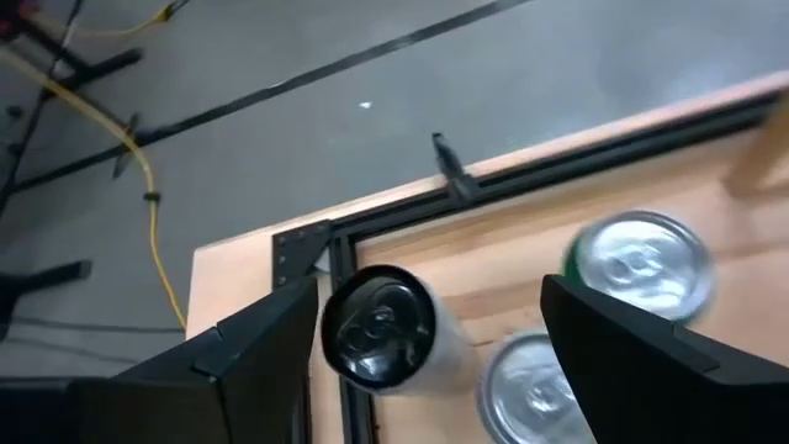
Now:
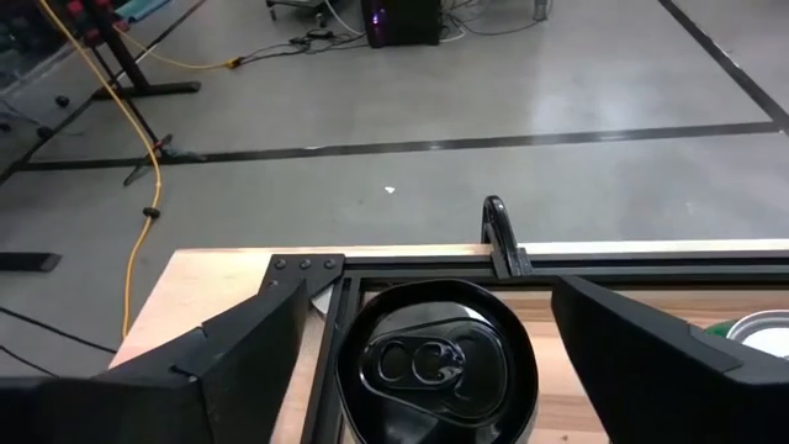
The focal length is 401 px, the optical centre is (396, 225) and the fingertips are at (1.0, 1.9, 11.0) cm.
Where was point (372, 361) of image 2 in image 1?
[344, 341]
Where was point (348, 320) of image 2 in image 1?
[345, 273]
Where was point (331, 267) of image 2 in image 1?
[320, 233]
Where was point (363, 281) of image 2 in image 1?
[349, 237]
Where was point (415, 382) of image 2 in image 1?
[372, 341]
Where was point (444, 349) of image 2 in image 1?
[380, 316]
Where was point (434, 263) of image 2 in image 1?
[401, 206]
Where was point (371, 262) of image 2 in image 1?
[351, 219]
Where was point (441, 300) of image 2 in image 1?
[377, 276]
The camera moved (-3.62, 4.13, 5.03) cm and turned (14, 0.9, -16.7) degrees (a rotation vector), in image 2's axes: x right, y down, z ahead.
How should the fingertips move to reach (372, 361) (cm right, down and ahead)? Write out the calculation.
In image 1: (344, 341)
Lens distortion: small
With the camera's turn undone = (344, 341) rotated by (-14, -0.9, 16.7) degrees = (282, 433)
Shift in x = 282 - 372 = -90 px
Pixels from centre = 282 - 396 = -114 px
Depth = (focal length * move right - pixels from centre * move ahead) / shift = (401 * (-3.62) - (-114) * 5.03) / (-90) = (-1451.62 - (-573.42)) / (-90) = -878.2 / (-90) = 9.8 cm
Right of the camera = (x - centre x) * depth / focal length = (372 - 396) * 9.8 / 401 = -0.6 cm
Down from the camera = (y - centre y) * depth / focal length = (361 - 225) * 9.8 / 401 = 3.3 cm
From the fingertips = (right, down, depth) - fingertips = (-0.6, 3.3, 9.8) - (1.0, 1.9, 11.0) = (-1.6, 1.4, -1.2) cm
If I closed now, would that point be between the fingertips? yes
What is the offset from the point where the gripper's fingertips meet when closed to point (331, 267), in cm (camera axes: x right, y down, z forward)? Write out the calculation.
In image 1: (320, 233)
Lens distortion: small
With the camera's turn undone = (320, 233) rotated by (-14, -0.9, 16.7) degrees = (298, 308)
Shift in y = 308 - 267 = 41 px
Pixels from centre = 308 - 225 = 83 px
Depth = (focal length * move down - pixels from centre * move ahead) / shift = (401 * 4.13 - 83 * 5.03) / 41 = (1656.13 - 417.49) / 41 = 1238.64 / 41 = 30.2 cm
Right of the camera = (x - centre x) * depth / focal length = (331 - 396) * 30.2 / 401 = -4.9 cm
Down from the camera = (y - centre y) * depth / focal length = (267 - 225) * 30.2 / 401 = 3.2 cm
From the fingertips = (right, down, depth) - fingertips = (-4.9, 3.2, 30.2) - (1.0, 1.9, 11.0) = (-5.9, 1.3, 19.2) cm
If I closed now, would that point be between the fingertips? no
